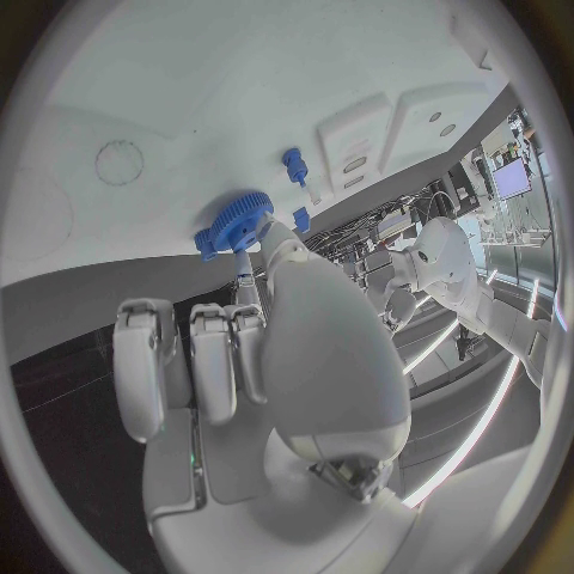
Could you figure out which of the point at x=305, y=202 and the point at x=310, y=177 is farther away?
point at x=305, y=202
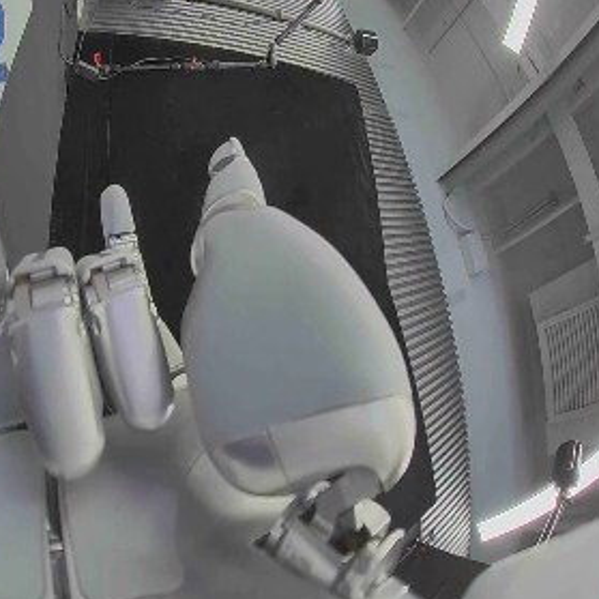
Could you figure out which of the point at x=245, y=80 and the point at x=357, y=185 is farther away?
point at x=357, y=185
